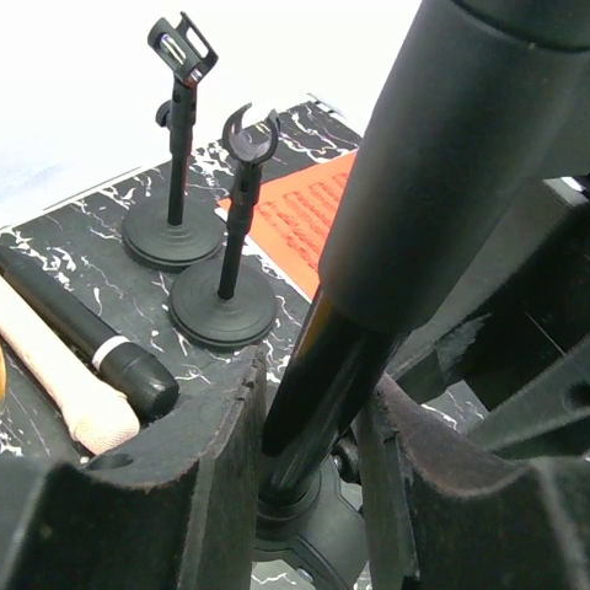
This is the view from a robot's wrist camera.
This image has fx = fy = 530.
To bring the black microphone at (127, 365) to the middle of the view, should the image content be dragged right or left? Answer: Right.
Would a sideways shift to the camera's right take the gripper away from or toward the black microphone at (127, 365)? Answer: Away from.
